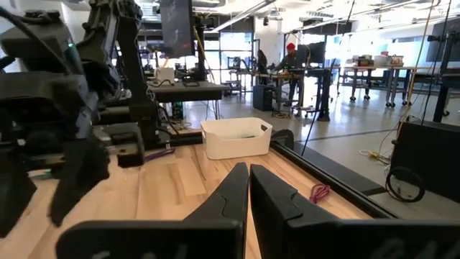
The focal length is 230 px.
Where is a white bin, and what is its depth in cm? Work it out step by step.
Position in the image: (238, 142)
Opposite edges: (203, 141), (270, 134)
Size in the image = √((270 − 203)² + (141 − 134)²) = 67 px
Actual size ≈ 19.1 cm
Distance from the camera = focal length × actual size ÷ size in the image = 230 × 19.1 ÷ 67 = 65.6 cm
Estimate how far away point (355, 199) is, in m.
0.44
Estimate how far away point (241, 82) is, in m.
5.28
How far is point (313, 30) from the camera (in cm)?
521.5
